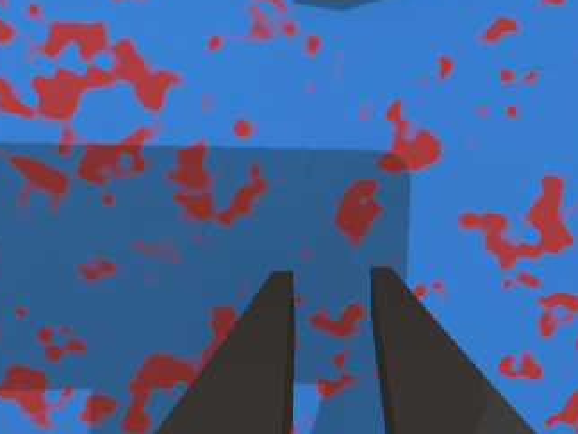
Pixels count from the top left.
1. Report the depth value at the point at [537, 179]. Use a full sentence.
The estimated depth of the point at [537, 179] from the camera is 0.108 m.
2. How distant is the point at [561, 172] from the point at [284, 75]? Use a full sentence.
The direct distance between the point at [284, 75] and the point at [561, 172] works out to 0.043 m.
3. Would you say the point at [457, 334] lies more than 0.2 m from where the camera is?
no
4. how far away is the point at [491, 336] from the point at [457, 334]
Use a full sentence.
distance from the point at [457, 334] to the point at [491, 336] is roughly 0.005 m
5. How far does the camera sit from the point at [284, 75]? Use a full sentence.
The depth of the point at [284, 75] is 0.100 m.
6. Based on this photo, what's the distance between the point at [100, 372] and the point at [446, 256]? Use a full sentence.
Going straight from the point at [100, 372] to the point at [446, 256] covers 0.052 m.
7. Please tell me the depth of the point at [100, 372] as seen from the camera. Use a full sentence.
In this image, the depth of the point at [100, 372] is roughly 0.107 m.
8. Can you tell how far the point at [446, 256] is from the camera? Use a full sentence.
The camera is separated from the point at [446, 256] by 0.109 m.
